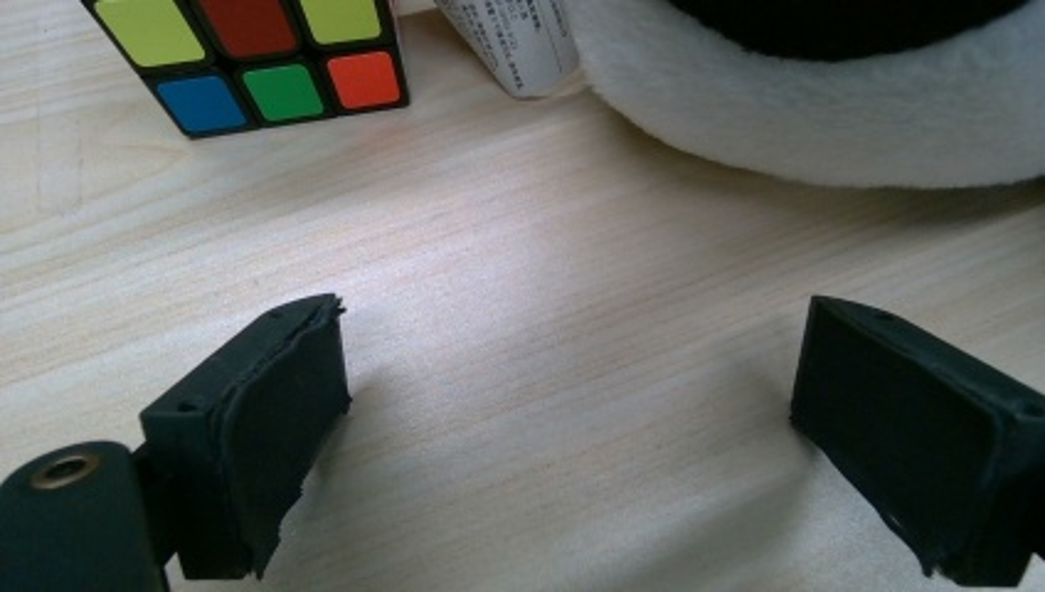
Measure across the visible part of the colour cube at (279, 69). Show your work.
True size ≈ 5.6 cm
Opposite edges: (136, 69), (402, 69)
Size in pixels = 402 - 136 = 266 px
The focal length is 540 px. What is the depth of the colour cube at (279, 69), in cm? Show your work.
Depth = focal length * true size / size in pixels = 540 * 5.6 / 266 = 11.4 cm
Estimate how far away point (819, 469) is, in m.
0.095
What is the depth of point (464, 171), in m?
0.127
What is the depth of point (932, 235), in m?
0.118
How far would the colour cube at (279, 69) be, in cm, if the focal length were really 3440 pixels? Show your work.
Depth = focal length * true size / size in pixels = 3440 * 5.6 / 266 = 72.4 cm
